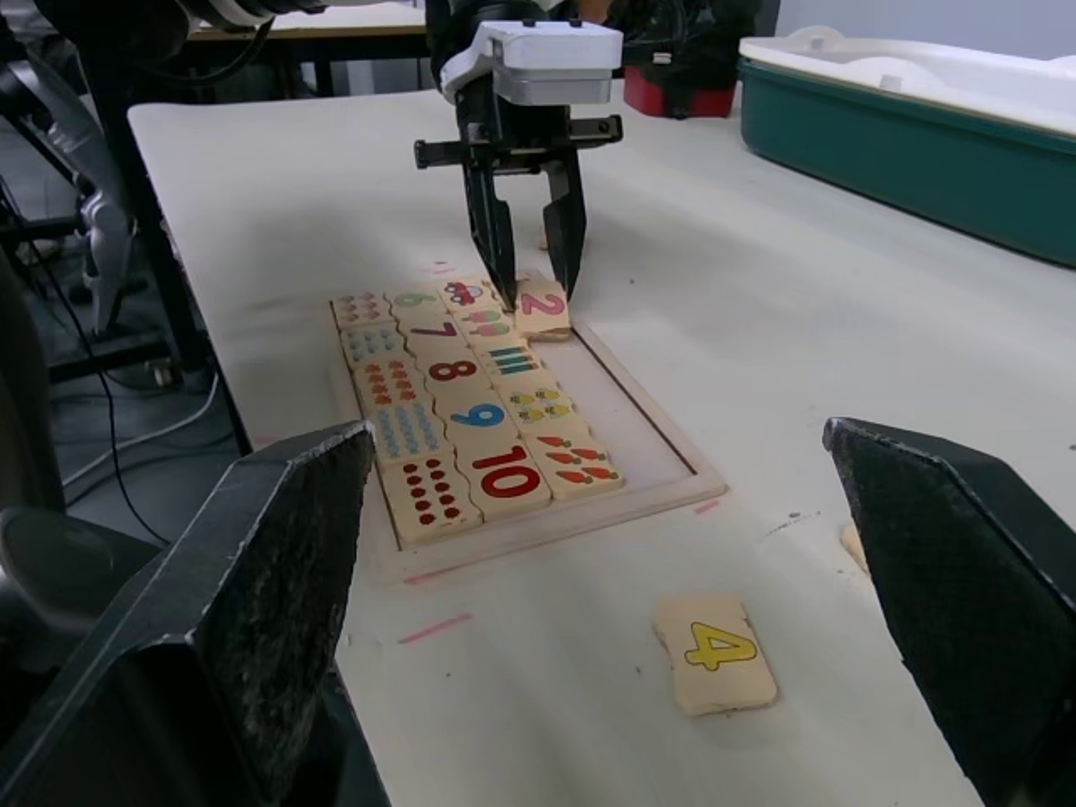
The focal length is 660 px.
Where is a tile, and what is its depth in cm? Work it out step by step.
Location: (723, 673)
Edge pixels: (696, 593), (730, 707)
Span in the image = √((730 − 696)² + (707 − 593)²) = 119 px
Real span ≈ 3.6 cm
Distance = focal length × real span / span in the image = 660 × 3.6 / 119 = 20.0 cm
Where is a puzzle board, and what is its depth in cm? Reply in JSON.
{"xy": [644, 466], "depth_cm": 25.4}
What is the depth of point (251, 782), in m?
0.061
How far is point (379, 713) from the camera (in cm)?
17.3
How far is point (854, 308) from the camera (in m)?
0.372
